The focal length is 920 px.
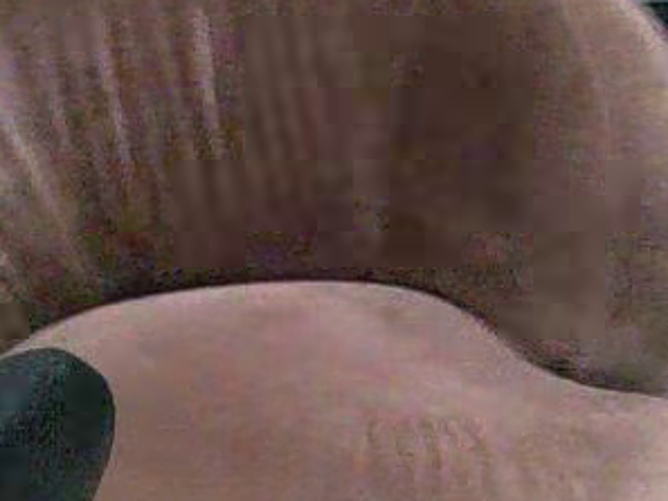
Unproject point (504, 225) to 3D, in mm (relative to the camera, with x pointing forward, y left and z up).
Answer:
(784, -144, 20)

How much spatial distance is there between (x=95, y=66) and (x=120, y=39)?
35 millimetres

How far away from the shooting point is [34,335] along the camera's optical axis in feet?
2.981

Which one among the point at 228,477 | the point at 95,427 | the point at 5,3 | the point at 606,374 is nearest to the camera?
the point at 95,427

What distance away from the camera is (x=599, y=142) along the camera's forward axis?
0.703 m

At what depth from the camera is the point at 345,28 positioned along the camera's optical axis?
0.883m

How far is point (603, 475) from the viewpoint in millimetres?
658

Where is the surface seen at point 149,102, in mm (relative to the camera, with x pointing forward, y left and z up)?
(909, 180, 143)

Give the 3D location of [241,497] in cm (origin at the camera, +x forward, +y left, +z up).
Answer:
(64.3, 6.6, -17.7)

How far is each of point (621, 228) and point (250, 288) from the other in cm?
38.9

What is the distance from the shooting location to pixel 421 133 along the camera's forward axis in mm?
854

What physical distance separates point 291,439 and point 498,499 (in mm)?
164

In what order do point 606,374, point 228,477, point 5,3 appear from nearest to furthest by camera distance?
point 228,477 < point 606,374 < point 5,3

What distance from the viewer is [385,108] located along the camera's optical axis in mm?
875

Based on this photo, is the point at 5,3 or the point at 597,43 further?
the point at 5,3

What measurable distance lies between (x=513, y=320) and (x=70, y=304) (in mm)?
448

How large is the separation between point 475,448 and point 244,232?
0.364m

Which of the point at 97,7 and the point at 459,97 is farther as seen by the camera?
the point at 97,7

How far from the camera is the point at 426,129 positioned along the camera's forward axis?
2.787 feet

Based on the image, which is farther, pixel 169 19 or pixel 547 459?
pixel 169 19

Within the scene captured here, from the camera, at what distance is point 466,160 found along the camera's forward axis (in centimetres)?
81.3

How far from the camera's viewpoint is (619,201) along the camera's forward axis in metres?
0.693

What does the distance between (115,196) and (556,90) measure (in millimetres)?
438
